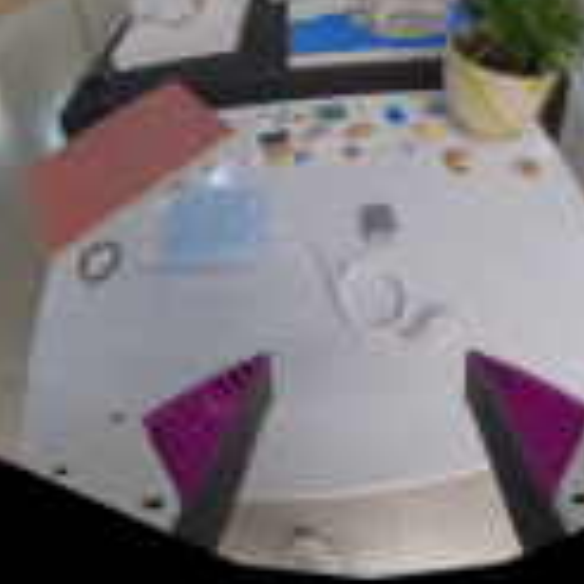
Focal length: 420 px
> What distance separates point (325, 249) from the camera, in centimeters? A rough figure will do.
Estimated at 53 cm.
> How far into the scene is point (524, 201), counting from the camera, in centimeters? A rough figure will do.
It's about 52 cm away.
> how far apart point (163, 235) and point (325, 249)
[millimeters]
The distance is about 213 mm.
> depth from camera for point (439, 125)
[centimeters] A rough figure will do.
Its depth is about 62 cm.
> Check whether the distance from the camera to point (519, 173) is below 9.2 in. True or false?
False.
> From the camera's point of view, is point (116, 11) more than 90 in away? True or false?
True.
